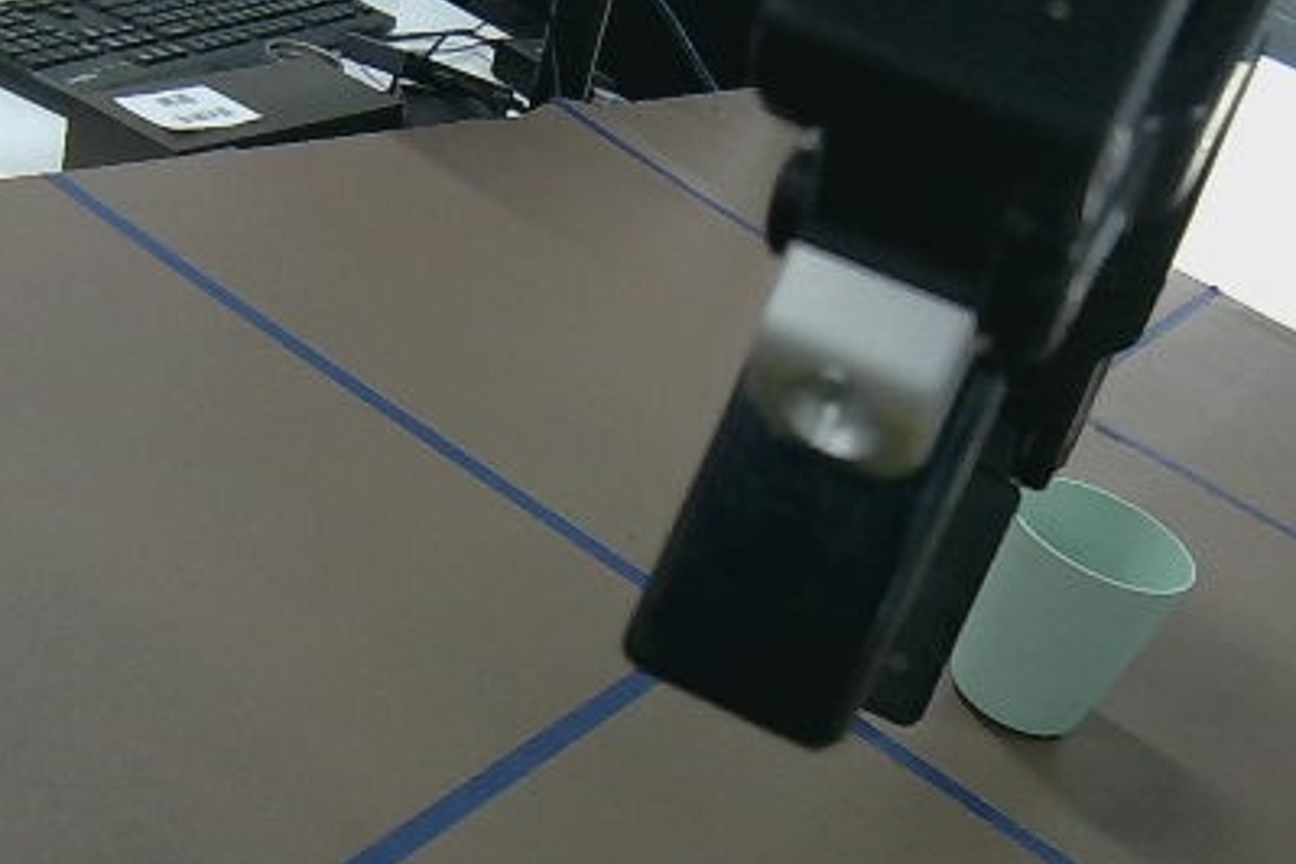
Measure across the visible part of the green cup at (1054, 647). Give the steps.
Real size ≈ 10.4 cm
Edge pixels: (1013, 730), (1127, 503)
Size in pixels = √((1127 - 1013)² + (730 - 503)²) = 254 px
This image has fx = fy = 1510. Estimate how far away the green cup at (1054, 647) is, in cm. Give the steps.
Distance from the camera = focal length × real size / size in pixels = 1510 × 10.4 / 254 = 61.8 cm
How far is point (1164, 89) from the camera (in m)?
0.15
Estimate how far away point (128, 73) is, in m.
1.05
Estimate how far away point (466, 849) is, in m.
0.46
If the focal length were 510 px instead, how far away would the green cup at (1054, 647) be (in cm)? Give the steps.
Distance from the camera = focal length × real size / size in pixels = 510 × 10.4 / 254 = 20.9 cm
